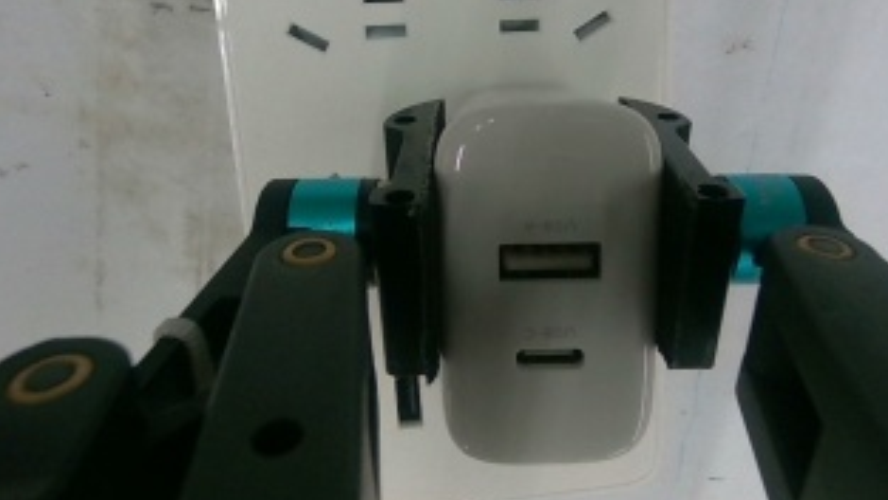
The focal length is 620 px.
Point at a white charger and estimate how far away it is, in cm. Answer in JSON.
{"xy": [546, 154], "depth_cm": 8.7}
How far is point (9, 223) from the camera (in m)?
0.142
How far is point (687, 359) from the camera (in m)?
0.090
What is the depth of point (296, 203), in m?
0.089
